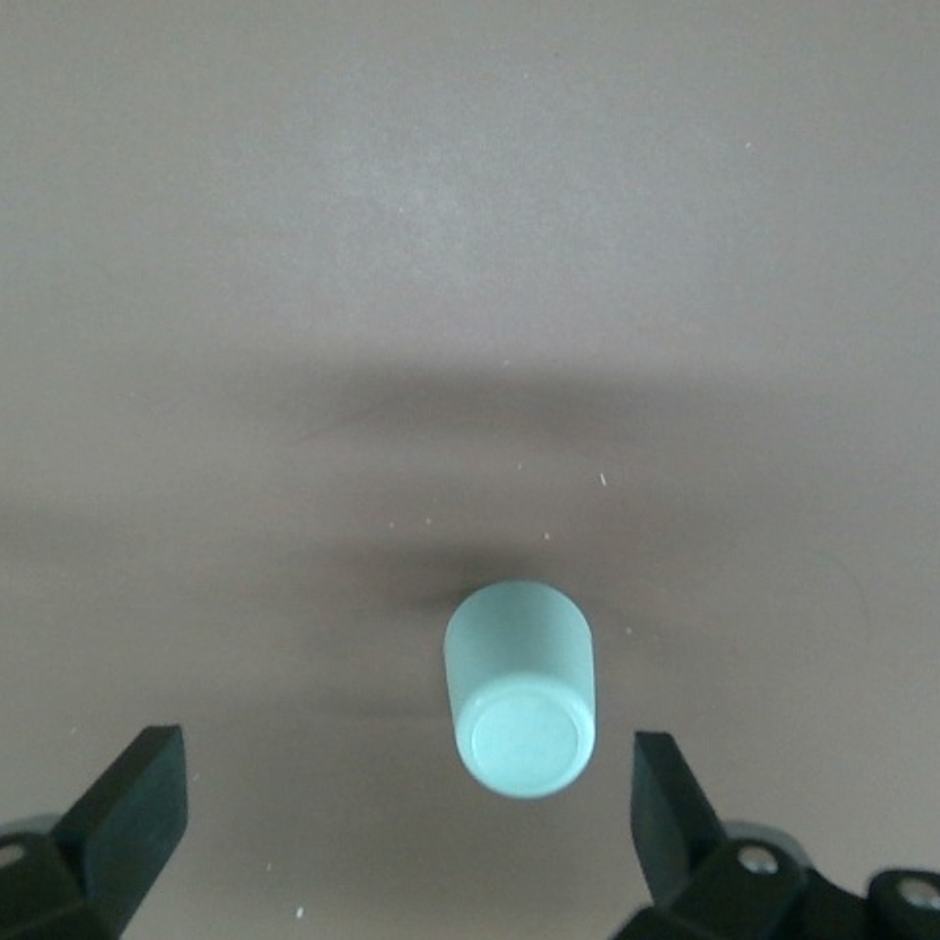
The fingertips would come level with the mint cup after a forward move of 7 inches.
